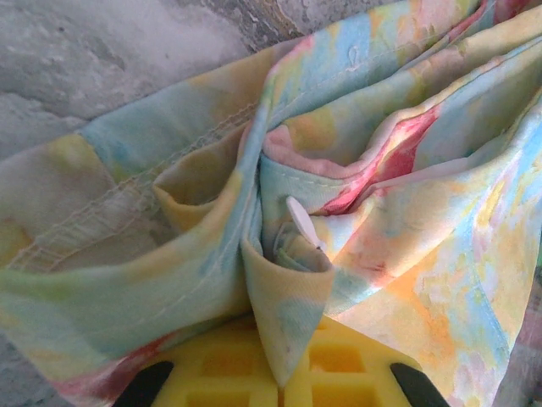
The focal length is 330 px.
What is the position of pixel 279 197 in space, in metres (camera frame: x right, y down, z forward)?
(0.001, -0.001, 0.069)

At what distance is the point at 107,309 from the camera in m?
0.055

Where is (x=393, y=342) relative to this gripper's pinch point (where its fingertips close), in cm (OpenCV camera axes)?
(3.9, 1.2, 1.9)

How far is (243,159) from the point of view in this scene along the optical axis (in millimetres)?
65

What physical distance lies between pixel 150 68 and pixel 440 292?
0.128 metres

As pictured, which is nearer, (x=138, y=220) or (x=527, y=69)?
(x=138, y=220)

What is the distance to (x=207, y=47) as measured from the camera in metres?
0.068

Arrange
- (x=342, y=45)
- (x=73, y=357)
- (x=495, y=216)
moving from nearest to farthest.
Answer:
1. (x=73, y=357)
2. (x=342, y=45)
3. (x=495, y=216)

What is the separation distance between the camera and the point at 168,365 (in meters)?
0.062

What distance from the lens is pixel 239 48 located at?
73 mm

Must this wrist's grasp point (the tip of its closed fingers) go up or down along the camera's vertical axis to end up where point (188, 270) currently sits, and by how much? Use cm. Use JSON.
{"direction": "up", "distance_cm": 2.3}

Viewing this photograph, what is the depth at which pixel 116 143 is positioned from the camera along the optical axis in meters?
0.060

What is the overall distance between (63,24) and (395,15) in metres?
0.080

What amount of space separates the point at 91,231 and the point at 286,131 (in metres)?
0.043

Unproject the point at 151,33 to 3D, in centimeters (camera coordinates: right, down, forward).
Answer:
(-2.3, -3.1, 6.0)

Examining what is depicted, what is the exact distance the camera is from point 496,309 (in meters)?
0.158

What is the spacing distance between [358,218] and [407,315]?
58mm

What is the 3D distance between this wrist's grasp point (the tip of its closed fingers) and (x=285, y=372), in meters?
0.032

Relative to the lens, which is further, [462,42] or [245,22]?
[462,42]

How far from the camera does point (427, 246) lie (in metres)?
0.092

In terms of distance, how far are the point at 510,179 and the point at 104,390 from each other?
0.176 meters

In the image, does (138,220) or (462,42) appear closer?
(138,220)

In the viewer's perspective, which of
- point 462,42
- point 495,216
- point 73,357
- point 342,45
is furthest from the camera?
point 495,216

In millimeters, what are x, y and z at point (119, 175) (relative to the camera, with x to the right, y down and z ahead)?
(-29, -5, 61)

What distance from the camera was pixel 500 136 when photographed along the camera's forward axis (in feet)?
0.332

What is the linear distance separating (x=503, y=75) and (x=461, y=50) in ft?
0.052

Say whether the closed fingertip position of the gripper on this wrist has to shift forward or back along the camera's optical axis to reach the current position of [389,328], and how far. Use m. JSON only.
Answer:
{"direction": "forward", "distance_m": 0.019}
